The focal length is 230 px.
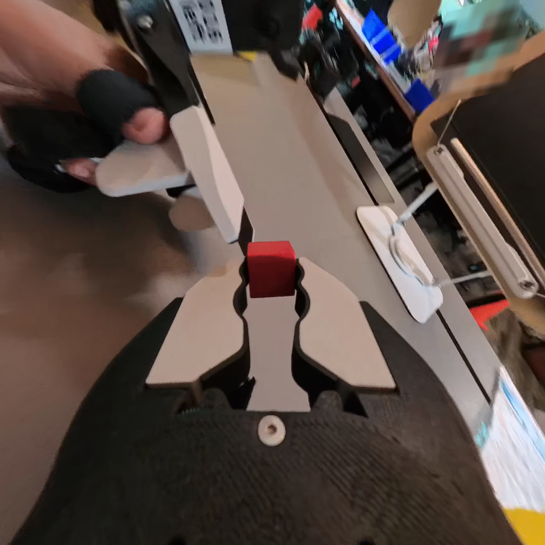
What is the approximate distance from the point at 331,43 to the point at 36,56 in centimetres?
68.3

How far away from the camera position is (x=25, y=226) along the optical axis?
5.69 inches

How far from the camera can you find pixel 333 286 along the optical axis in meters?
0.10

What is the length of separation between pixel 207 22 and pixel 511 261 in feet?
1.18

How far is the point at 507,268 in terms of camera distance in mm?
261

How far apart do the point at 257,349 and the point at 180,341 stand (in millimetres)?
132

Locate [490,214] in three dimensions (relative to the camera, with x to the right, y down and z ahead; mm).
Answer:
(264, -71, 277)

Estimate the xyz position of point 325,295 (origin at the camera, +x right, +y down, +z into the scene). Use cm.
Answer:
(2.3, 1.0, 9.8)

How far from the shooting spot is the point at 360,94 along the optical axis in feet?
6.30

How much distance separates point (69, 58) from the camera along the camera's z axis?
0.10 metres

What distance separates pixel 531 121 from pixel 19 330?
0.49 m

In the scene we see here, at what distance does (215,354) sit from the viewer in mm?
71

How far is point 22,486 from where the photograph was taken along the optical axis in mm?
106

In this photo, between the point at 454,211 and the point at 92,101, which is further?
the point at 454,211

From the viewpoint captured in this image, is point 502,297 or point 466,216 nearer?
point 466,216

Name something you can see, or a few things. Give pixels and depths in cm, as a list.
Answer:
- red cube (270, 270): 11.9 cm

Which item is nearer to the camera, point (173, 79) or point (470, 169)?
point (173, 79)

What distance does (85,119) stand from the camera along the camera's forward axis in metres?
0.11
